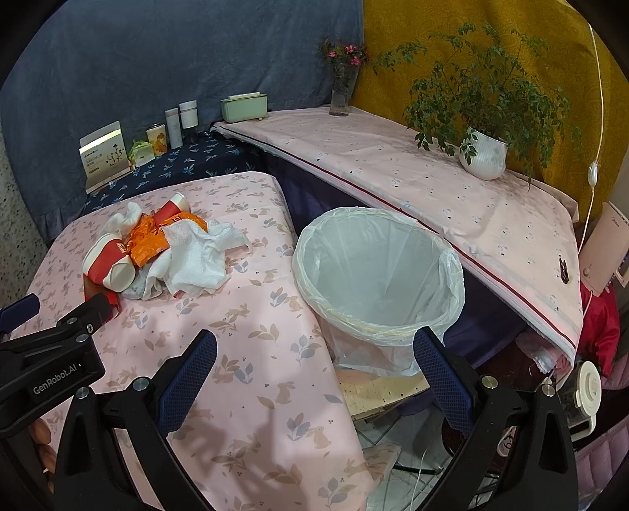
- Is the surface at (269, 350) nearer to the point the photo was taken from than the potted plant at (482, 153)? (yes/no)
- yes
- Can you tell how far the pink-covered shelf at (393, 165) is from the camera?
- 55.3 cm
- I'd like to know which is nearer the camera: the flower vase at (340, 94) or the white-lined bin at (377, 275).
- the white-lined bin
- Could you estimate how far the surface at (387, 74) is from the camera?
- 85.0 cm
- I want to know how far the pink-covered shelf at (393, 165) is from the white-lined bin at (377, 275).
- 28.3 cm
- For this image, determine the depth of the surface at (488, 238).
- 35.5 cm
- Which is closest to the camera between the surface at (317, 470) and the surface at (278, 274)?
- the surface at (317, 470)
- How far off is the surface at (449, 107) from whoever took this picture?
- 51.4 cm
